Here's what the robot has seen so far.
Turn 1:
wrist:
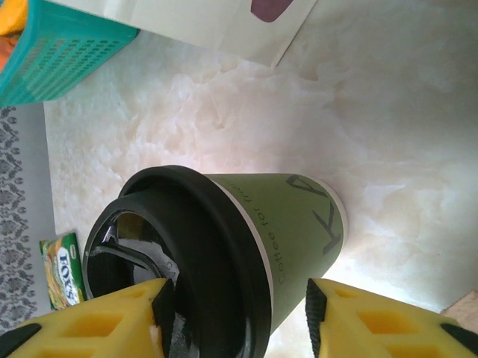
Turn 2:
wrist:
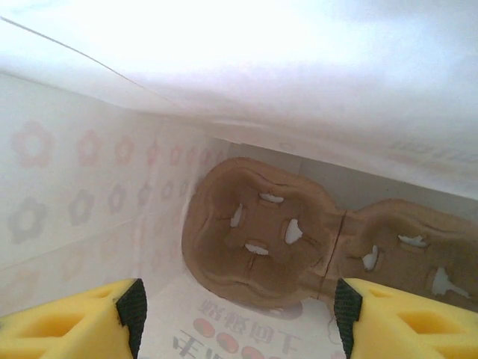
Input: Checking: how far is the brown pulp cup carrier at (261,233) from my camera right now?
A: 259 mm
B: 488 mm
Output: A
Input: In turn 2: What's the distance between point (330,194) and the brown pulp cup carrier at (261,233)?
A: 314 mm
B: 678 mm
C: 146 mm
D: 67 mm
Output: D
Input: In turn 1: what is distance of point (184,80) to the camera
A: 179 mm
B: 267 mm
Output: B
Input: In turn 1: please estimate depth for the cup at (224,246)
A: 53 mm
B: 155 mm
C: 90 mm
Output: C
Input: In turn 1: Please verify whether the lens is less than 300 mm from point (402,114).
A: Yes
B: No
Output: A
